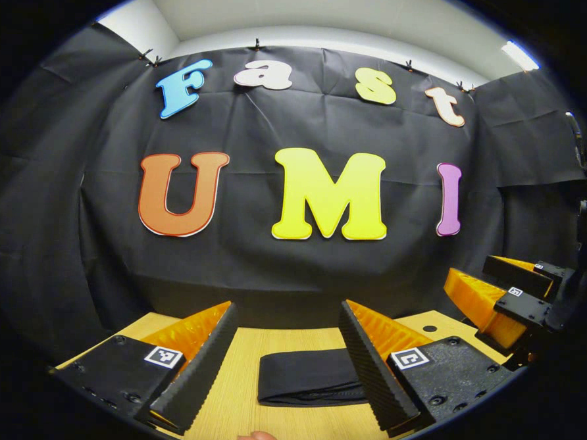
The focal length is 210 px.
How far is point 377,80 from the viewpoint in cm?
65.5

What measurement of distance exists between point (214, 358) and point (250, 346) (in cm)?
42.6

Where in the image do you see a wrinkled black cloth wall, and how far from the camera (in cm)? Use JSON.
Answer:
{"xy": [283, 271], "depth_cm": 50.1}

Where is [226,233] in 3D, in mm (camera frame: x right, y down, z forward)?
(-170, 39, 509)

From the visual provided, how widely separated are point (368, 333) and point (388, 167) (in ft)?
1.978

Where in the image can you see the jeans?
(306,384)

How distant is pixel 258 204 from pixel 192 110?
18.46 inches

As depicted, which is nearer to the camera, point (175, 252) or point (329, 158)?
point (175, 252)

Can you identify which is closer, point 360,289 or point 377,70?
point 360,289

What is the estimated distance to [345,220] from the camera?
54.3cm

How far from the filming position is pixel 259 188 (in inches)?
21.26

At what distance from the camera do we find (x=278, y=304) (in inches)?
19.56

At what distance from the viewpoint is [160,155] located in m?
0.536

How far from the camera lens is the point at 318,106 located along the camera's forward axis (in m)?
0.606

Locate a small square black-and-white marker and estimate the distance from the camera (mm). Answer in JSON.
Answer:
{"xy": [164, 356], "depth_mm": 58}

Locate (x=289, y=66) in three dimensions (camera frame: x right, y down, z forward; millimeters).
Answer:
(-15, -697, 627)

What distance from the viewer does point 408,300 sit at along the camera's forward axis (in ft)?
1.772

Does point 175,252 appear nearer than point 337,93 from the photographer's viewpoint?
Yes

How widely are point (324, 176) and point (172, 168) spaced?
444mm

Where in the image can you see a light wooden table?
(243,389)

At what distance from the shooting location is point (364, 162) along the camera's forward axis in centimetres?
57.8
